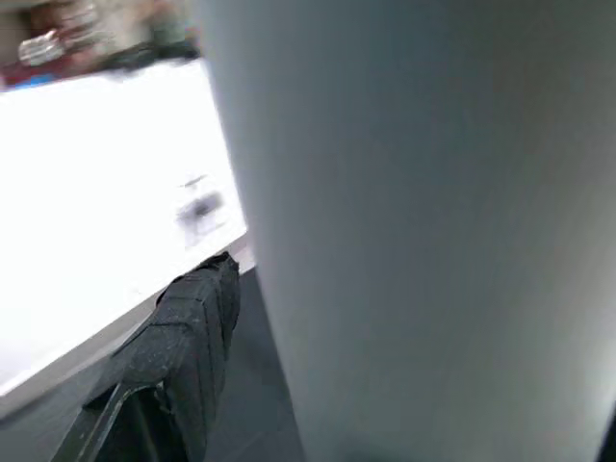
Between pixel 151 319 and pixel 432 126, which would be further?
pixel 151 319

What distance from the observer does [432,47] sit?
3.5 cm

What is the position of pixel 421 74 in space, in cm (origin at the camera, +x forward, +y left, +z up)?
(3.6, -1.0, 1.4)

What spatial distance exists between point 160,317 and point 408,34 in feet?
0.20

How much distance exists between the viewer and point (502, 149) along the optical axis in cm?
3.7

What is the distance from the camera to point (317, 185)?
0.04 meters

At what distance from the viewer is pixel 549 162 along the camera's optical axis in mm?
38

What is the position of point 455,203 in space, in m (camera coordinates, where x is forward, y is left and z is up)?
(0.039, -0.015, 0.002)

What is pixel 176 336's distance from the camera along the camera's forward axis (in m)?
0.07

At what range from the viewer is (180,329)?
0.07 meters

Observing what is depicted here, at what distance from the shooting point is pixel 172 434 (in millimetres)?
59

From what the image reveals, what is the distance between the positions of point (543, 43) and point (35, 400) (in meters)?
0.33

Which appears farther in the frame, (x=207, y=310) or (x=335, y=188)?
(x=207, y=310)

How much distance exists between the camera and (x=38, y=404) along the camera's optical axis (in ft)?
0.84

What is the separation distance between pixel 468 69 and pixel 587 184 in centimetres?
1.8

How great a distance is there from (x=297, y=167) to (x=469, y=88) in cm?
1.9

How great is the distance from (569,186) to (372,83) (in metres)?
0.02

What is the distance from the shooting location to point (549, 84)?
3.5 centimetres

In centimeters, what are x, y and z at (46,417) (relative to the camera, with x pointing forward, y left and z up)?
(24.8, 16.6, -12.1)

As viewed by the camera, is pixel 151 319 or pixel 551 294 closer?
pixel 551 294
